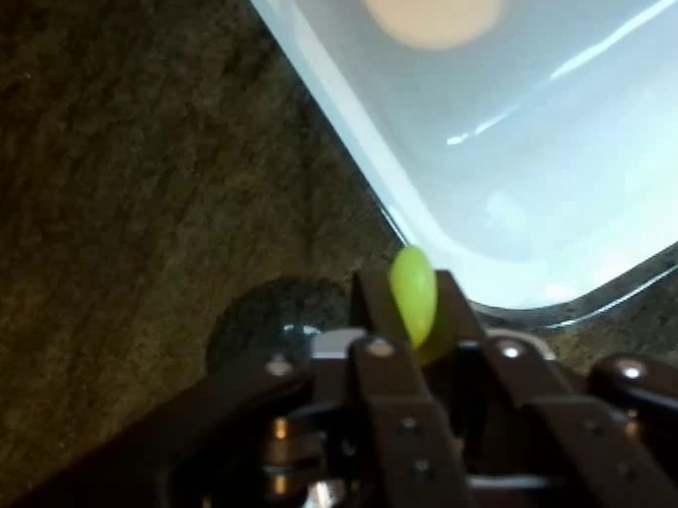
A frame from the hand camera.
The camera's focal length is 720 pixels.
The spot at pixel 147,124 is 0.0 cm above the countertop.
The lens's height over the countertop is 34.4 cm.
